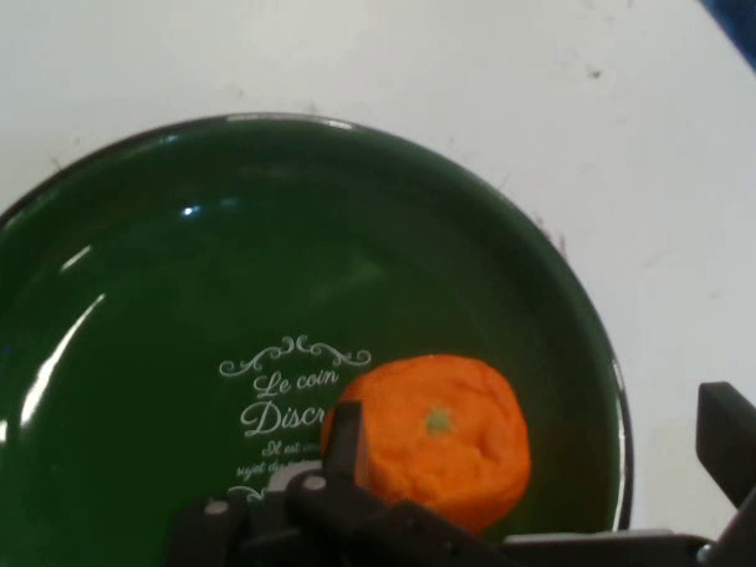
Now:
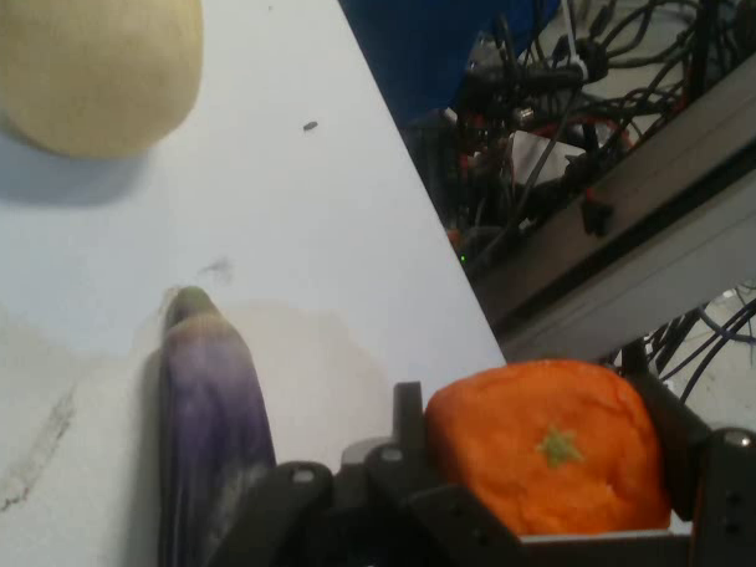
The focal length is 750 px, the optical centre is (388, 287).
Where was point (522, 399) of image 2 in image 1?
moved
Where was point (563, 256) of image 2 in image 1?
out of view
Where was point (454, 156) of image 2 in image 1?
out of view
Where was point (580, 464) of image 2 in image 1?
moved
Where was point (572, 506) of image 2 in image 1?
moved
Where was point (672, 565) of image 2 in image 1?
on the gripper
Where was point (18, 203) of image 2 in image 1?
out of view
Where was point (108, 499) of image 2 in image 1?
out of view
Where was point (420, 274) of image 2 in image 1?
out of view
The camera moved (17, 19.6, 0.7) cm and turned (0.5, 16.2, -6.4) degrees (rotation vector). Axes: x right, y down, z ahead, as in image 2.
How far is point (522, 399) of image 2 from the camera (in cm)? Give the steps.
Match in image 1: it moved, so can't triangulate
Depth ≈ 15.7 cm
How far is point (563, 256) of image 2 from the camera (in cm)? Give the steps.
Match in image 1: out of view, so can't triangulate
Depth ≈ 57.3 cm
